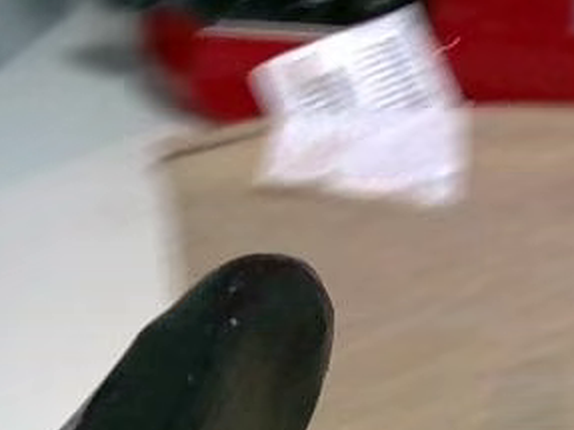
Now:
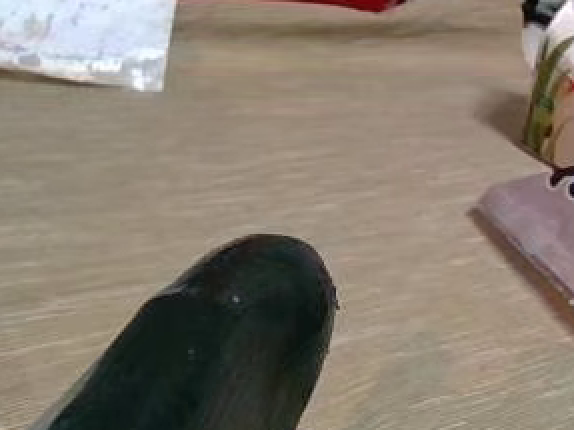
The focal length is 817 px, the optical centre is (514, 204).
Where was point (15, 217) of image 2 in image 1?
hidden
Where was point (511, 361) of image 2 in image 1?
out of view
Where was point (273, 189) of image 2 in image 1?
out of view
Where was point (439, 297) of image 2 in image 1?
out of view
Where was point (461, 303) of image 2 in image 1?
out of view
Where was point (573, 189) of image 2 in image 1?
out of view
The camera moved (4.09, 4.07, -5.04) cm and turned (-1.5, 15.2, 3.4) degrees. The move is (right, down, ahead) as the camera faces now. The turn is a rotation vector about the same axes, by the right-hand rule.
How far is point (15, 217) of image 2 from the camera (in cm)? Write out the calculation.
Match in image 1: hidden, so can't triangulate
Depth: about 21.7 cm
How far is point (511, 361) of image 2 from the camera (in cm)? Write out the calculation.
Match in image 1: out of view, so can't triangulate
Depth: about 20.0 cm
